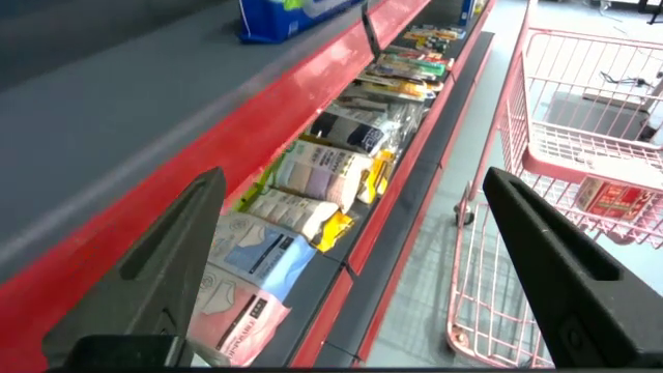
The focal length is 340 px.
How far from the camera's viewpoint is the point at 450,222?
1.36m

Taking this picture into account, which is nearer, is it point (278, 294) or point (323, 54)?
point (323, 54)

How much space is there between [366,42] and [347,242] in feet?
1.34

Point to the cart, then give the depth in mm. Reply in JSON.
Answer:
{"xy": [539, 167], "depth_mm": 501}

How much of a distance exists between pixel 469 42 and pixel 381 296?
3.443 ft

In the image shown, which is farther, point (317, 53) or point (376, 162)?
point (376, 162)

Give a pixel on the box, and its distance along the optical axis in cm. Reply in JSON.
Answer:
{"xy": [611, 192], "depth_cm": 54.0}

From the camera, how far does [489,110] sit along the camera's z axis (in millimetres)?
1949

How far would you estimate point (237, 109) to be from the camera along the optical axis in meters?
0.21

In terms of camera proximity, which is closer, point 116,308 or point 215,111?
point 116,308

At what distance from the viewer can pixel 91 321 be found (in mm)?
69

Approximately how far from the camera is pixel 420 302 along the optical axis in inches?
44.28

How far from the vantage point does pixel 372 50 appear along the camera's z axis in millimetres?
349

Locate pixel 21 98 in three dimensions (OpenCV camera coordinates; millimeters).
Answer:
(-202, -61, 221)

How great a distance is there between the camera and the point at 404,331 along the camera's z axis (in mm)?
1058

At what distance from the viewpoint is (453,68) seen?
1185mm

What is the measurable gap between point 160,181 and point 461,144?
1.71 meters

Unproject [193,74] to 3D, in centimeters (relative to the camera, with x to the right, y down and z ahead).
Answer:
(-9.6, -8.2, 23.6)

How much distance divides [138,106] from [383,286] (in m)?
0.93
